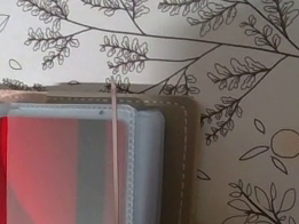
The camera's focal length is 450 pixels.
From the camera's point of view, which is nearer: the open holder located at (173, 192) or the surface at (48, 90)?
the open holder located at (173, 192)
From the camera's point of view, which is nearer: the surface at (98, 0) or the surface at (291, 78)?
the surface at (291, 78)
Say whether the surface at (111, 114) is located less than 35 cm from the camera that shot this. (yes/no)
yes
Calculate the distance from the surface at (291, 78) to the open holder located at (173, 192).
5.0 cm
